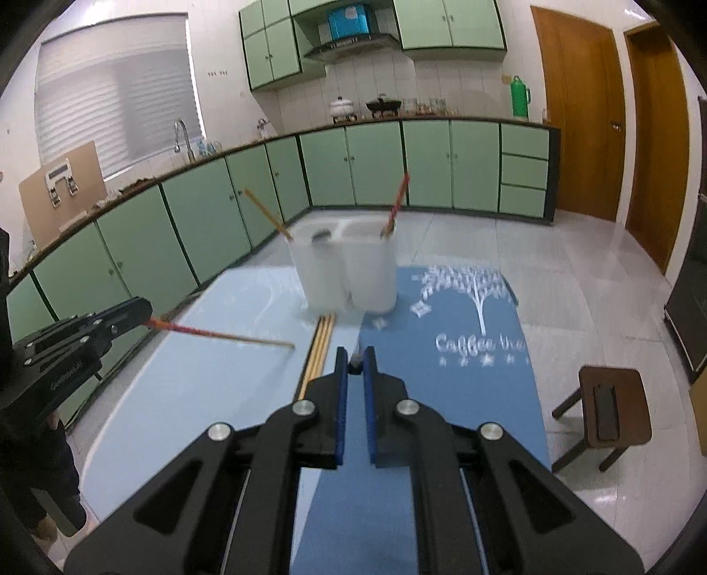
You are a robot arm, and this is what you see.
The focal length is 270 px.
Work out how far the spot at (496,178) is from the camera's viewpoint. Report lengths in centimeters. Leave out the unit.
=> 166.9
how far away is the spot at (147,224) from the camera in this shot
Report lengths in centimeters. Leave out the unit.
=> 111.4
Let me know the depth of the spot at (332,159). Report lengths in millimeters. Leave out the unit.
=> 2127
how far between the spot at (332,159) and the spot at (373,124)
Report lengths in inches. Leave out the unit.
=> 19.3
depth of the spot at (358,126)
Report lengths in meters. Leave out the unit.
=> 1.855
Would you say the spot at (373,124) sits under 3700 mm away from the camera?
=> yes
